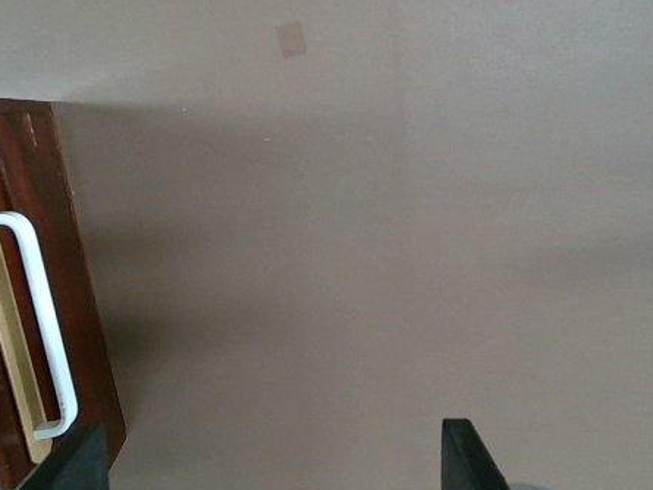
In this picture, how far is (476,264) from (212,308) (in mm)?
269

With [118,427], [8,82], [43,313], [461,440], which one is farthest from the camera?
[118,427]

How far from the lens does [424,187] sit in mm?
556

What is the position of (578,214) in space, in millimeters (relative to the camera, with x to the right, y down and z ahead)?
(250, -30, 569)

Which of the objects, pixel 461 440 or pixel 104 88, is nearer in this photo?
pixel 461 440

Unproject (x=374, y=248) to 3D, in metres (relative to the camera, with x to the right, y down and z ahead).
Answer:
(0.048, 0.003, 0.568)

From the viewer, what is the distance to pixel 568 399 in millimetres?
617

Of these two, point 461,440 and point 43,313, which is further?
point 43,313

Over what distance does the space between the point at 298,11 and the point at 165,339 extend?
1.140ft

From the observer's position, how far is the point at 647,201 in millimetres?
569

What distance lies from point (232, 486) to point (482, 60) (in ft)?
1.67

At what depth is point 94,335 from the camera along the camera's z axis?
21.40 inches

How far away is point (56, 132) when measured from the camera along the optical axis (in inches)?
20.52

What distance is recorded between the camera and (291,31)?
51.5 centimetres

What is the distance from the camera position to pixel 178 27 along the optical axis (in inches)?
20.05

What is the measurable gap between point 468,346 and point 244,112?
32.9 cm

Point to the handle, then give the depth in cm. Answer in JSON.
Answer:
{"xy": [52, 332], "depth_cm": 41.9}

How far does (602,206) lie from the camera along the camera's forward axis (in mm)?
568
